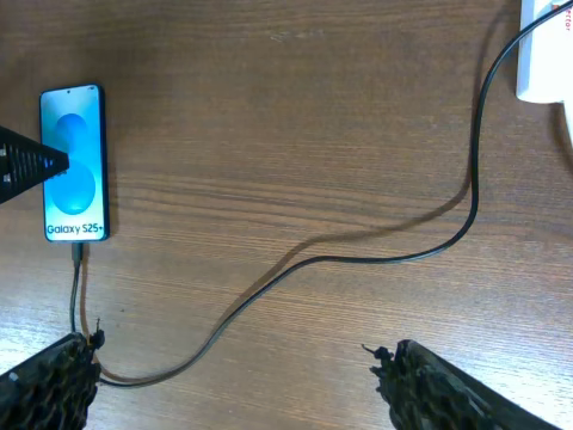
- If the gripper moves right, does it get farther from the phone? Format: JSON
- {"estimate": true}
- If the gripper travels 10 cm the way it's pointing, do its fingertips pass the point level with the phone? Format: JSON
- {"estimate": false}
